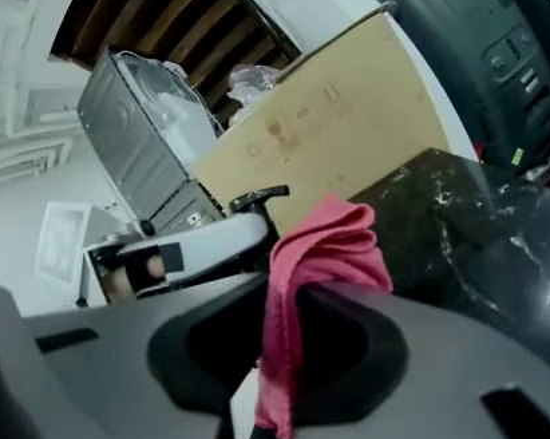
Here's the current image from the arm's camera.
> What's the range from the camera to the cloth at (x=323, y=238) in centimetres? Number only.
11.1
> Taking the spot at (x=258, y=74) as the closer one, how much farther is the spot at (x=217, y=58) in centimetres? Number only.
96.6
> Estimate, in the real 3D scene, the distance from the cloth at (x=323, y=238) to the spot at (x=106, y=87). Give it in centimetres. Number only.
120.0
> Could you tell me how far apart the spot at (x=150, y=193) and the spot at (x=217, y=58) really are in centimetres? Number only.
139.5
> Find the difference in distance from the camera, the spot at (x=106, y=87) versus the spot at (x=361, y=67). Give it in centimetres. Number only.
43.0
